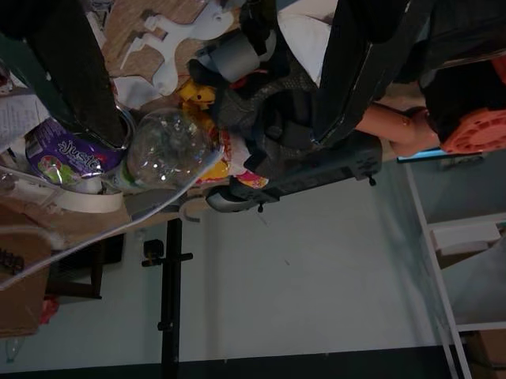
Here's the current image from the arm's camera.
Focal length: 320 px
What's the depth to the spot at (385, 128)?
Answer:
About 0.329 m
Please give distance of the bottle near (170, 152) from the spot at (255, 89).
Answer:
About 0.086 m
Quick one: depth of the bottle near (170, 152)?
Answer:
About 0.268 m
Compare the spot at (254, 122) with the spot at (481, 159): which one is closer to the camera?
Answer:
The spot at (254, 122)
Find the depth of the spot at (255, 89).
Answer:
About 0.247 m
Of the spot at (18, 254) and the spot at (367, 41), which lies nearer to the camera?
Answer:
The spot at (367, 41)
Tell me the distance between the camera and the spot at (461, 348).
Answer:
About 1.013 m
